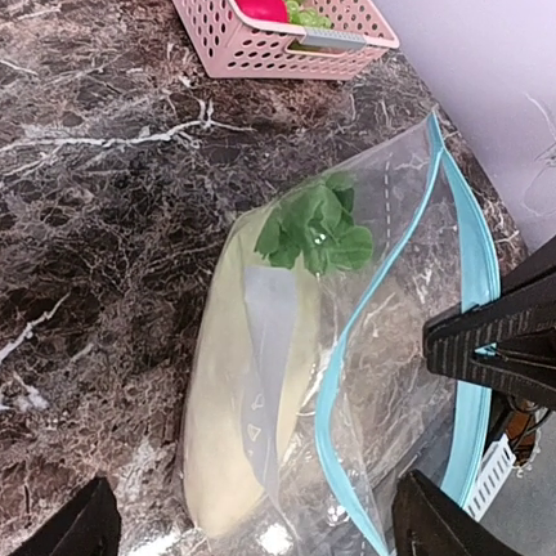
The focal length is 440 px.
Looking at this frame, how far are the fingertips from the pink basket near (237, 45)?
0.347 m

